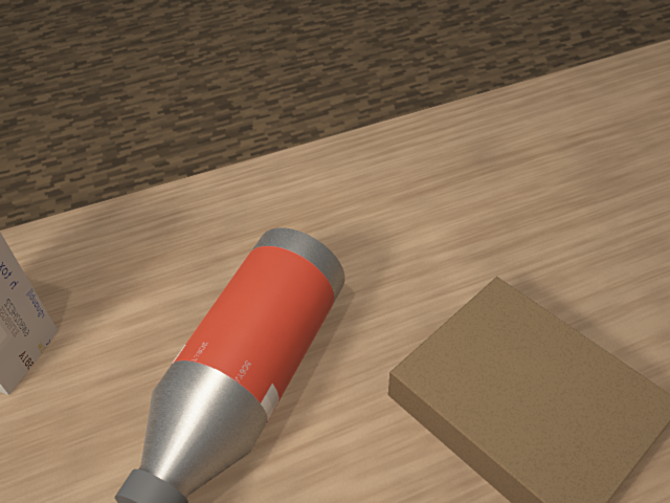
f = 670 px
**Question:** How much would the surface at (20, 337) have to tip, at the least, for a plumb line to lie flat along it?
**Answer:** 0 deg

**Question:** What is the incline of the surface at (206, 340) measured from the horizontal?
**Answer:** 21 deg

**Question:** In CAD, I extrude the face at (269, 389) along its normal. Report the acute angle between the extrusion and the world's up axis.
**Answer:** 68 deg

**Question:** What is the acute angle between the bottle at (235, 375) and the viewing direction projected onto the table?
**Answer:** 26 deg

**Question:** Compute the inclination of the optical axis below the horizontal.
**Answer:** 49 deg

